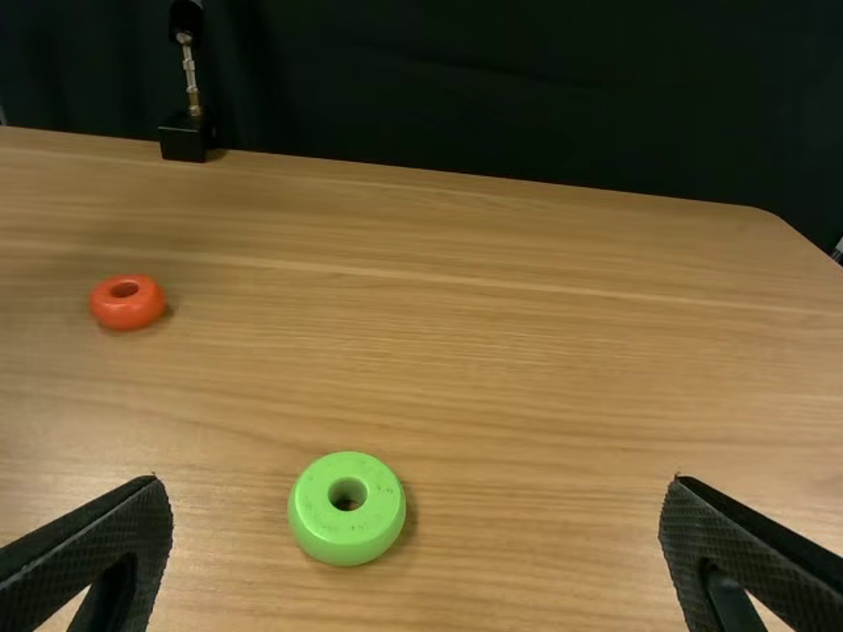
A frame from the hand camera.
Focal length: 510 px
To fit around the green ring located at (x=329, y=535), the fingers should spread five centimetres.
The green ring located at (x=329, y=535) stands two centimetres high.
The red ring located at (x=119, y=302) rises two centimetres from the table.
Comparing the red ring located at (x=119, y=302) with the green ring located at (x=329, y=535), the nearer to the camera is the green ring.
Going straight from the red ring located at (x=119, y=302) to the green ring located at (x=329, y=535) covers twenty-one centimetres.
